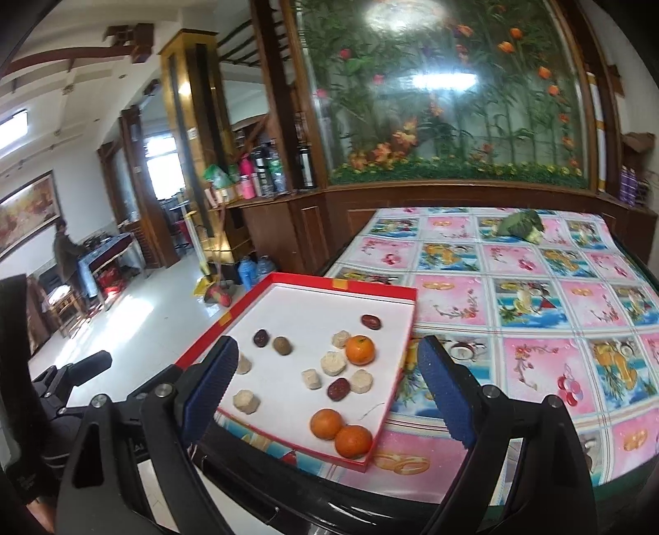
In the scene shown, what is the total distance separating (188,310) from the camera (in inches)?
79.26

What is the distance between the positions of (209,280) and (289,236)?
3.599 ft

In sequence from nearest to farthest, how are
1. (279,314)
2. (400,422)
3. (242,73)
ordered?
(400,422)
(279,314)
(242,73)

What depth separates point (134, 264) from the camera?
2.99 metres

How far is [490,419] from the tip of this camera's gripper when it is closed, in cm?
8.9

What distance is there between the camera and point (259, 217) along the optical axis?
1710 millimetres

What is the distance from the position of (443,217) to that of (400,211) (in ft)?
0.46

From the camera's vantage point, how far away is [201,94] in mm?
1580

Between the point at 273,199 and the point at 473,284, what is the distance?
1451 mm

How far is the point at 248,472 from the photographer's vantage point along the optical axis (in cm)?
17.6

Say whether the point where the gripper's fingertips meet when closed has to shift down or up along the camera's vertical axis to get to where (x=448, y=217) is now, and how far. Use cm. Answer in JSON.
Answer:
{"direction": "up", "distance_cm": 18.5}

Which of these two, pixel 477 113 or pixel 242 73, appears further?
pixel 242 73

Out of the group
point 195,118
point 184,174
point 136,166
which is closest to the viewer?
point 195,118

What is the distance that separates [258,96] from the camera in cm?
403.1

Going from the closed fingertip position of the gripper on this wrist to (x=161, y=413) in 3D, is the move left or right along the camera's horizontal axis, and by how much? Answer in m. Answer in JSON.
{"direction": "left", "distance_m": 0.051}

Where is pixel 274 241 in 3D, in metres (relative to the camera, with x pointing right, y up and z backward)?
(-0.365, 0.212, -1.757)

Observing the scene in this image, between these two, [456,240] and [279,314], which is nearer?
[279,314]

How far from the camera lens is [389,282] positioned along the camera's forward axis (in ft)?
1.44

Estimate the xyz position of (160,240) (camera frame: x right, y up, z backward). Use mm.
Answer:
(-2365, 446, -3042)

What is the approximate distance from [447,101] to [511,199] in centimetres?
64.4

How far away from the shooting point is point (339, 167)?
1537mm

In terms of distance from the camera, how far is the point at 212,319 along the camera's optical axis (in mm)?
1823

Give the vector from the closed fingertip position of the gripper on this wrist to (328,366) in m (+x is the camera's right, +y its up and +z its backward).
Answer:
(0.002, -0.069, -0.139)

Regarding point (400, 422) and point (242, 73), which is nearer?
point (400, 422)

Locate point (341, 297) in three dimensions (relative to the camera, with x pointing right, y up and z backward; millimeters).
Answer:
(24, -41, -403)

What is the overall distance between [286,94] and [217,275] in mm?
1661

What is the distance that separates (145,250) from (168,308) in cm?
179.0
